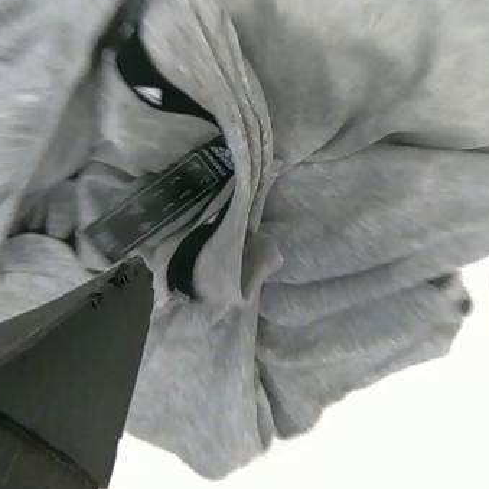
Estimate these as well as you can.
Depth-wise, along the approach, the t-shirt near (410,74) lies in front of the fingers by 3.3 inches.
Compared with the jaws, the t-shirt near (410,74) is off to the right.
